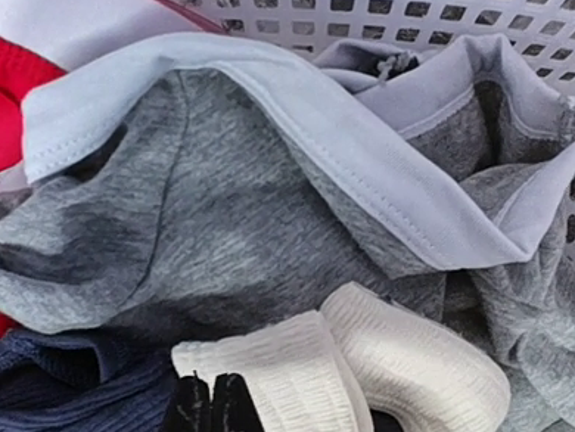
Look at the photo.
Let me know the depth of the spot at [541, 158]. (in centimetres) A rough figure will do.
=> 12 centimetres
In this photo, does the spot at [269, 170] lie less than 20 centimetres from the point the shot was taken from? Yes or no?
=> yes
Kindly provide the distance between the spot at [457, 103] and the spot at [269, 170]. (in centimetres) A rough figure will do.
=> 6 centimetres
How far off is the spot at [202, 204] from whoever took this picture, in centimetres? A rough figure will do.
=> 12 centimetres
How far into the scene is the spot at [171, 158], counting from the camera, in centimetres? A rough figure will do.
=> 11 centimetres
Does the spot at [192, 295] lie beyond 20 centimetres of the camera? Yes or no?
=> no
